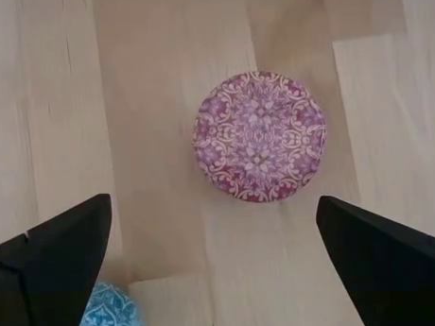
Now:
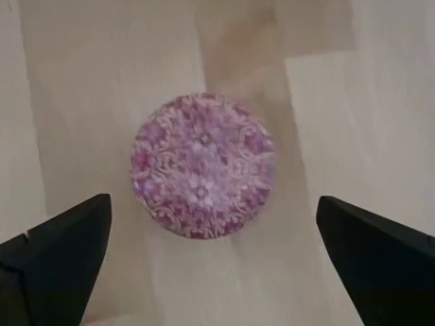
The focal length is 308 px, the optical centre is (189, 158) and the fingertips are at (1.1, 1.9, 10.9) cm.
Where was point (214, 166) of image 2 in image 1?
[268, 136]
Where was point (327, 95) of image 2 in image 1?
[375, 76]
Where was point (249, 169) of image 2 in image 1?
[301, 140]
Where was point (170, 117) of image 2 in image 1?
[229, 93]
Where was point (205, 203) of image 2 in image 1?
[261, 169]
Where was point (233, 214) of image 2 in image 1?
[286, 180]
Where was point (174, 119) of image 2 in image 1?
[233, 94]
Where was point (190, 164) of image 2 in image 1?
[247, 135]
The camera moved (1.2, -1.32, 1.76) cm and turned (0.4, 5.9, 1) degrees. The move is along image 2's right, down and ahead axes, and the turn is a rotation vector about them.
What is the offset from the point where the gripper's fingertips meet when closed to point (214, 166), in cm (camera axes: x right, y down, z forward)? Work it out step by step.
Match in image 1: (268, 136)
Lens distortion: small
Without the rotation = (268, 136) rotated by (-0.4, -5.9, -1) degrees = (235, 138)
Parallax in y = 138 - 166 = -28 px
Pixels from centre = 138 - 158 = -20 px
Depth = (focal length * move down - pixels from centre * move ahead) / parallax = (308 * (-1.32) - (-20) * 1.76) / (-28) = (-406.56 - (-35.2)) / (-28) = -371.36 / (-28) = 13.3 cm
Right of the camera = (x - centre x) * depth / focal length = (214 - 189) * 13.3 / 308 = 1.1 cm
Down from the camera = (y - centre y) * depth / focal length = (166 - 158) * 13.3 / 308 = 0.3 cm
From the fingertips = (right, down, depth) - fingertips = (1.1, 0.3, 13.3) - (1.1, 1.9, 10.9) = (0.0, -1.6, 2.4) cm
Between the fingers? no
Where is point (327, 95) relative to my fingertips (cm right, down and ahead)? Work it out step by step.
Match in image 1: (375, 76)
Lens distortion: small
Without the rotation = (375, 76) rotated by (-0.4, -5.9, -1) degrees = (333, 80)
Parallax in y = 80 - 95 = -15 px
Pixels from centre = 80 - 158 = -78 px
Depth = (focal length * move down - pixels from centre * move ahead) / parallax = (308 * (-1.32) - (-78) * 1.76) / (-15) = (-406.56 - (-137.28)) / (-15) = -269.28 / (-15) = 18.0 cm
Right of the camera = (x - centre x) * depth / focal length = (327 - 189) * 18.0 / 308 = 8.1 cm
Down from the camera = (y - centre y) * depth / focal length = (95 - 158) * 18.0 / 308 = -3.7 cm
From the fingertips = (right, down, depth) - fingertips = (8.1, -3.7, 18.0) - (1.1, 1.9, 10.9) = (7.0, -5.6, 7.1) cm
Between the fingers? no
